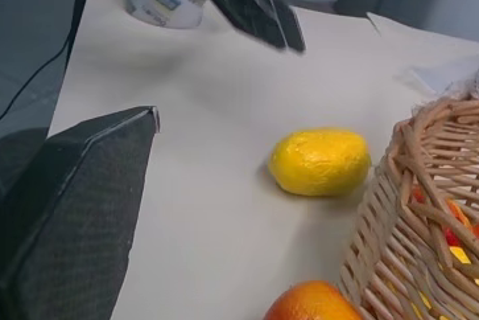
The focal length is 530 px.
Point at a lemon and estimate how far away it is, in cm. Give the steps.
Position in the image: (323, 161)
Edges: (269, 162), (370, 162)
Span in the image = 370 - 269 = 101 px
True span ~ 6.9 cm
Depth = focal length * true span / span in the image = 530 * 6.9 / 101 = 36.2 cm
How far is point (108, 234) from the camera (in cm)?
7.6
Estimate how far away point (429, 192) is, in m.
0.211
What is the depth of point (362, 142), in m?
0.360
